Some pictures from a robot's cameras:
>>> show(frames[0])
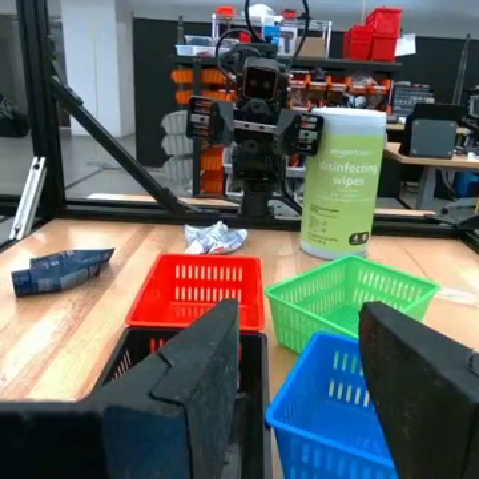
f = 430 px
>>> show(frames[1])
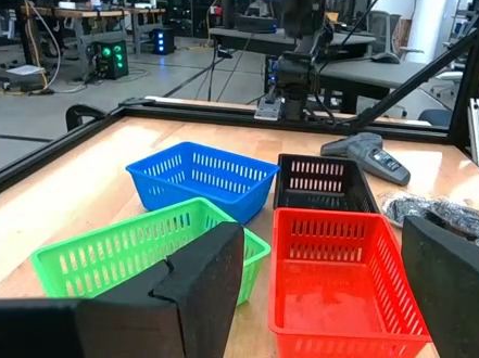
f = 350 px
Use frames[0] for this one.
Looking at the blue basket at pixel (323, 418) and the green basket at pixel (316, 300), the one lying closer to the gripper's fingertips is the blue basket.
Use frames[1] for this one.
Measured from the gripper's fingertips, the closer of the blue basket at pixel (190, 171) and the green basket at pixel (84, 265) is the green basket.
